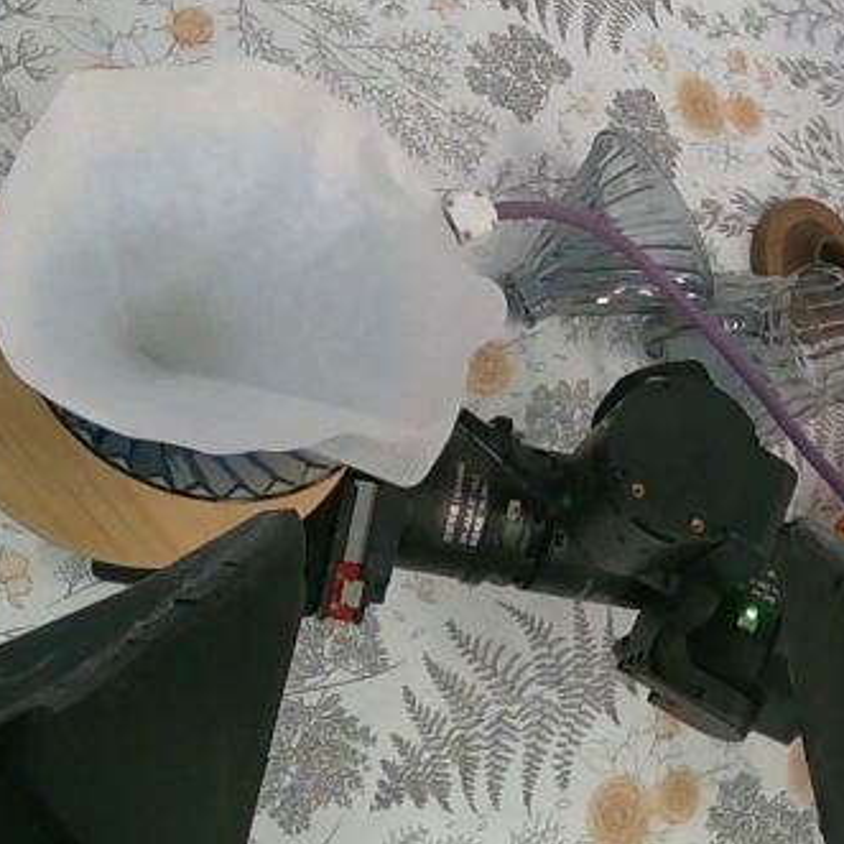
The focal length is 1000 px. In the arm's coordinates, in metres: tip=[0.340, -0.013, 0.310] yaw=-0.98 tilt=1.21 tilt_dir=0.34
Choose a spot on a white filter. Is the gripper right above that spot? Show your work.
White filter: at (223, 269)
Going straight down, the gripper lands at: (115, 620)
Gap right in the image ~ -0.028 m, ignoring height (the point only appears right of the landing spot because of the viewpoint)
Gap up in the image ~ 0.067 m
Image right, in the arm's axes = (cos(yaw), sin(yaw)) = (cos(-0.98), sin(-0.98)) = (0.557, -0.830)
Image up, in the arm's axes = (-sin(yaw), cos(yaw)) = (0.830, 0.557)
Move = gap right * image right + gap up * image up = -0.028 * (0.557, -0.830) + 0.067 * (0.830, 0.557) = (0.040, 0.061) m
New position = tip + move = (0.340, -0.013) + (0.040, 0.061) = (0.380, 0.048) m
Distance to move = sqrt(0.040**2 + 0.061**2) = 0.073 m
Lined up (within 0.02 m)? 0.073 >= 0.02, so no
